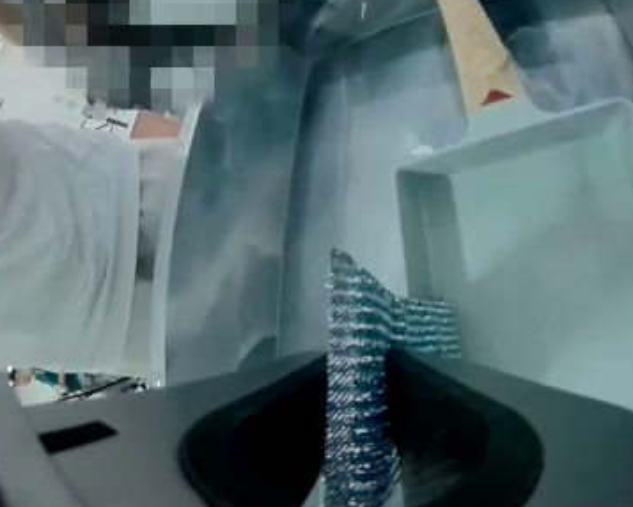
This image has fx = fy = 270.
the surface at [490, 332] depth ... 152 mm
the surface at [149, 233] or the surface at [273, 380] in front ... the surface at [273, 380]
more distant of the surface at [431, 4] / the surface at [488, 289] ... the surface at [431, 4]
the surface at [327, 156] z distance from camera ... 273 mm
the surface at [596, 199] distance to camera ... 107 mm
Euclidean distance the surface at [490, 332] to the surface at [327, 156] ... 225 mm
